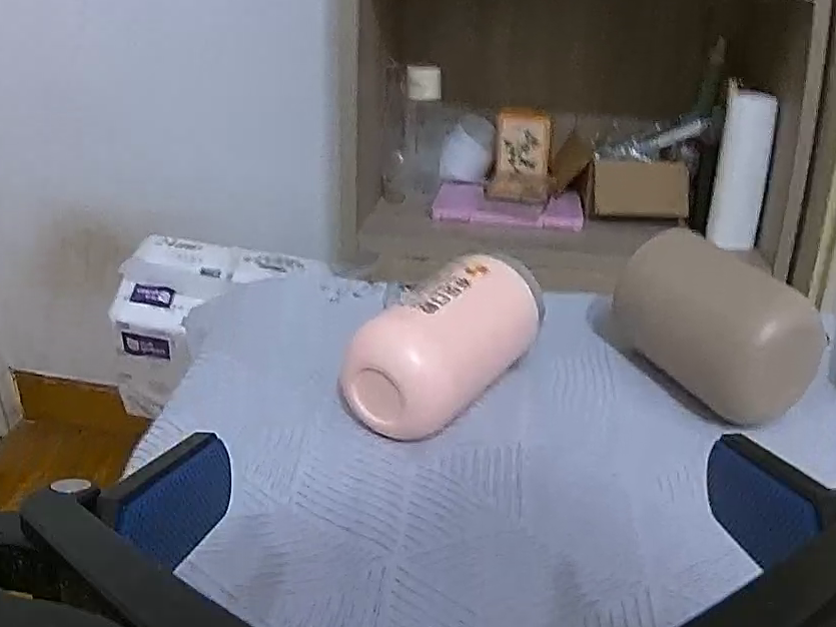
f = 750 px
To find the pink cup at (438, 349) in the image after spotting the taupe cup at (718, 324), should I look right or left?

left

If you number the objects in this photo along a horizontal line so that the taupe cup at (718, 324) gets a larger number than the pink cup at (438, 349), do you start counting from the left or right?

left

